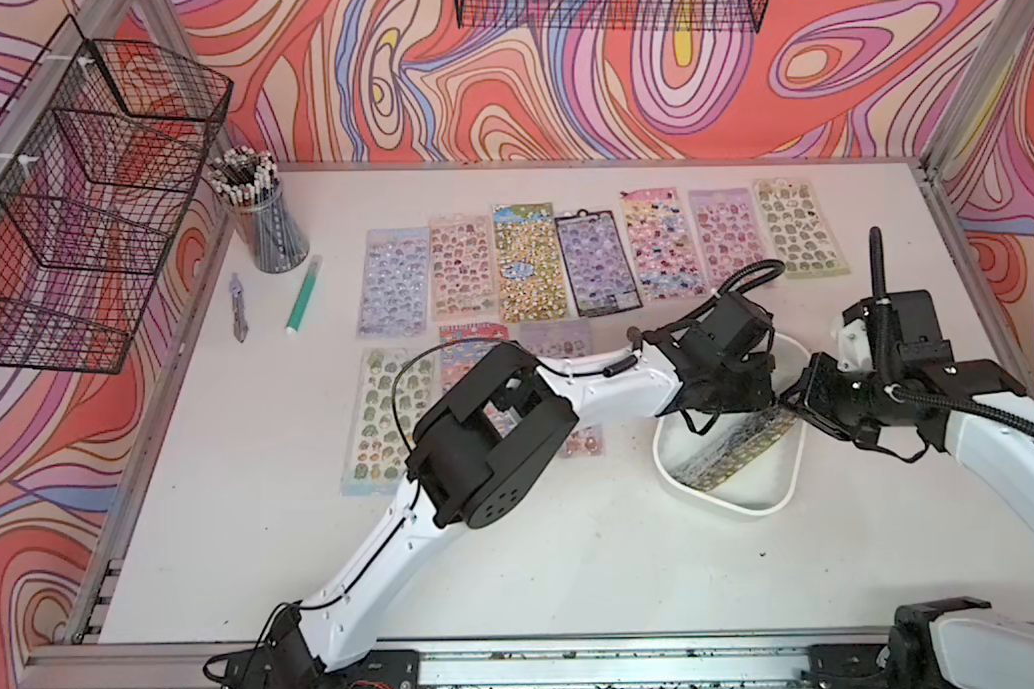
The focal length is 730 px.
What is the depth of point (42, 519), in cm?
79.9
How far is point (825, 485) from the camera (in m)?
0.896
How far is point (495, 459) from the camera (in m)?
0.569
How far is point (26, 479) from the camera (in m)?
0.780
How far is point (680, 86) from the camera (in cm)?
116.3
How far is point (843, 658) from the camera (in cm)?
76.2
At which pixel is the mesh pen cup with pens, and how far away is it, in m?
(245, 181), 0.965 m
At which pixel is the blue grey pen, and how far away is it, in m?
(236, 289), 1.054 m
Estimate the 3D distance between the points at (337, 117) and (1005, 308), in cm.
107.1
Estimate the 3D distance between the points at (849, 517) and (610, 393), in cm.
41.9
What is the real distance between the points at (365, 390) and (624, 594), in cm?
41.2
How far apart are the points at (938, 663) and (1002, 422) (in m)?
0.247
